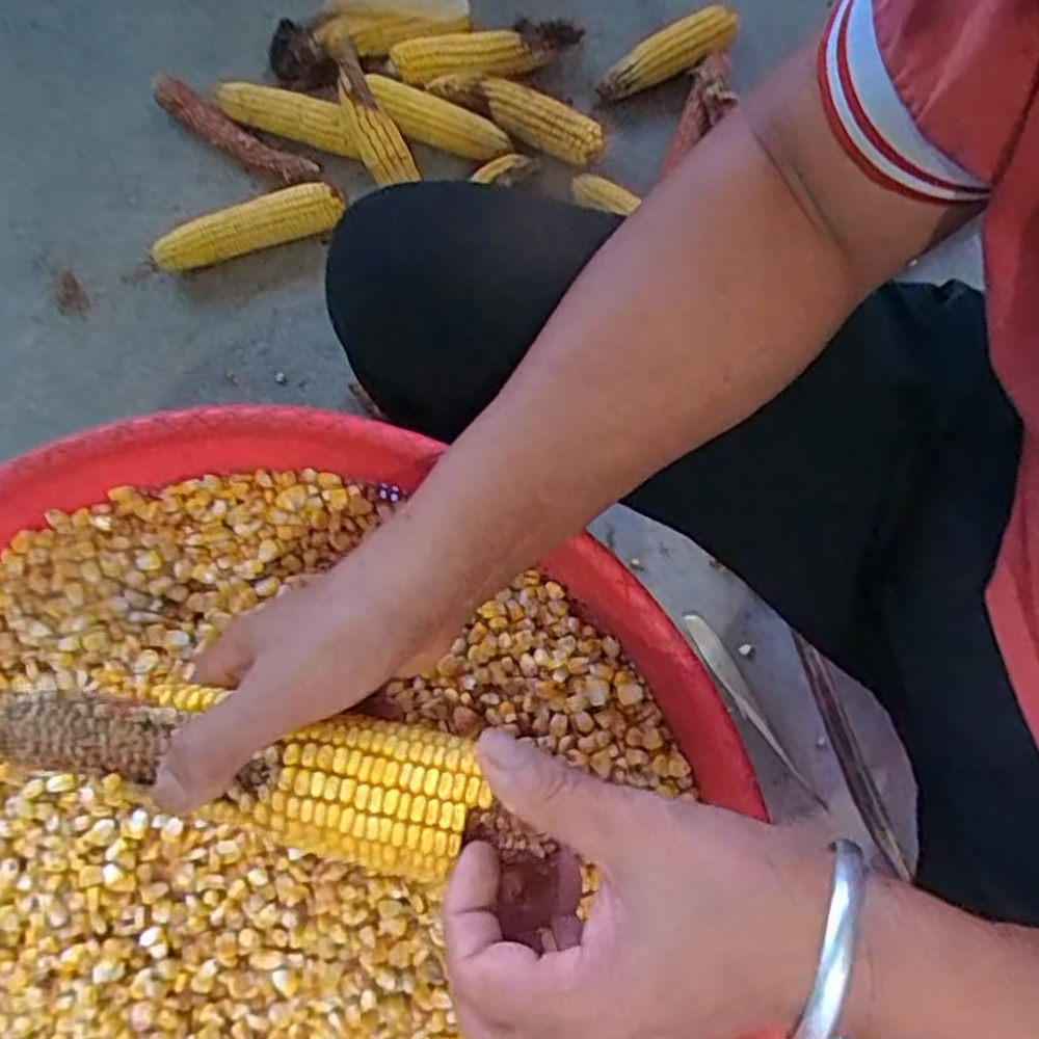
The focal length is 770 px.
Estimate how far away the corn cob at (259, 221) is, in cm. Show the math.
Opposite edges: (150, 253), (344, 200)
Physical size ≈ 21.3 cm
Size in the image = √((344 − 150)² + (253 − 200)²) = 201 px
Depth = focal length × physical size ÷ size in the image = 770 × 21.3 ÷ 201 = 81.6 cm
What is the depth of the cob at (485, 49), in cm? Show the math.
Opposite edges: (390, 69), (583, 35)
Physical size ≈ 21.9 cm
Size in the image = √((583 − 390)² + (69 − 35)²) = 196 px
Depth = focal length × physical size ÷ size in the image = 770 × 21.9 ÷ 196 = 86.0 cm
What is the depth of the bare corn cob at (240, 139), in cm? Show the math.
Opposite edges: (154, 80), (318, 180)
Physical size ≈ 21.0 cm
Size in the image = √((318 − 154)² + (180 − 80)²) = 192 px
Depth = focal length × physical size ÷ size in the image = 770 × 21.0 ÷ 192 = 84.2 cm
